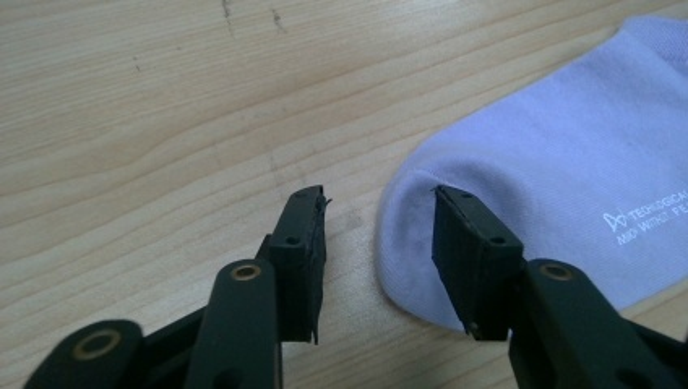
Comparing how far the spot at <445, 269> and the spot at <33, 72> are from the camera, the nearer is the spot at <445, 269>.
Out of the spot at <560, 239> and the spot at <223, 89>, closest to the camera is the spot at <560, 239>.
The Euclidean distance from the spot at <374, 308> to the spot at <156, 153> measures 10 centimeters.
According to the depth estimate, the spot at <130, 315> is 11 centimeters from the camera.
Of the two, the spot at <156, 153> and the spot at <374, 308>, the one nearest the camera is the spot at <374, 308>.
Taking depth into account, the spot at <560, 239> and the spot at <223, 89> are 14 centimeters apart.
